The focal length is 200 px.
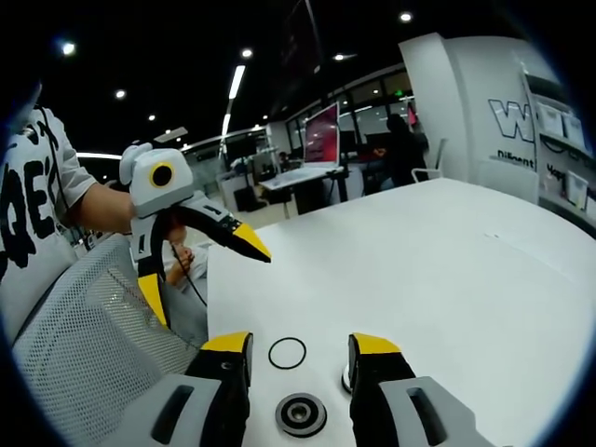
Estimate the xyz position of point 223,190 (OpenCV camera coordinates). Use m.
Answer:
(-1.511, -0.946, 3.631)

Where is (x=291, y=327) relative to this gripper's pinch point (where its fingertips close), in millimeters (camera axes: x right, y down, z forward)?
(-14, 51, 105)

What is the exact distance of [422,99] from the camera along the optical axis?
1.567m

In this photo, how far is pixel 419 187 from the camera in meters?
0.734

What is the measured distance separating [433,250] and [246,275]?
0.362m

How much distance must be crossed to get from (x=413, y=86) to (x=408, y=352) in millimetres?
2781

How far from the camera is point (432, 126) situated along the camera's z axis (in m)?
1.617

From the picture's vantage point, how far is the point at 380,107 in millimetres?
2880

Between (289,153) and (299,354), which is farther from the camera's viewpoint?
(289,153)

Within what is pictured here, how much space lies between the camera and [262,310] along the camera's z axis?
26.6 centimetres

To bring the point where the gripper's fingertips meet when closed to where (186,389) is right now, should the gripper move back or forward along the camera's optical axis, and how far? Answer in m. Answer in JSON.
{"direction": "back", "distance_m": 0.079}

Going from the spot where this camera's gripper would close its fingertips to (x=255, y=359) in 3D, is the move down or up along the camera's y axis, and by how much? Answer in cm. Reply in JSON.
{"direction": "down", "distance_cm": 7.7}

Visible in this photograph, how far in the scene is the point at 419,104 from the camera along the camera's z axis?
1.648 m

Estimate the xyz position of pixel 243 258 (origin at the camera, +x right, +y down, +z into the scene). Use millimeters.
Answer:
(-125, 45, 424)

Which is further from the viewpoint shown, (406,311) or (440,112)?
(440,112)

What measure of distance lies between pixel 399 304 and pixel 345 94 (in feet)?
14.933

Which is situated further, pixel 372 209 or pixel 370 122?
pixel 370 122

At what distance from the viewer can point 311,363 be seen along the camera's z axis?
0.177 m

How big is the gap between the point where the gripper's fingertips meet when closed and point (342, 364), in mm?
90

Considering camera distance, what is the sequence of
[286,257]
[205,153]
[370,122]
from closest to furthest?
[286,257] < [370,122] < [205,153]

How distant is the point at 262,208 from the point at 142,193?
3525mm

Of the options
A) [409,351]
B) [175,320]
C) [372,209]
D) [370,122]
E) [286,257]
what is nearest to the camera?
[409,351]

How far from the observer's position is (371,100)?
296.5 cm

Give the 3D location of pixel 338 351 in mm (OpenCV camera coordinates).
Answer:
(42, 123, 185)

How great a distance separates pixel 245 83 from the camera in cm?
271.1

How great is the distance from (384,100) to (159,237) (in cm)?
396.9

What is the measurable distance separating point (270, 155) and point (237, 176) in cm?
98.2
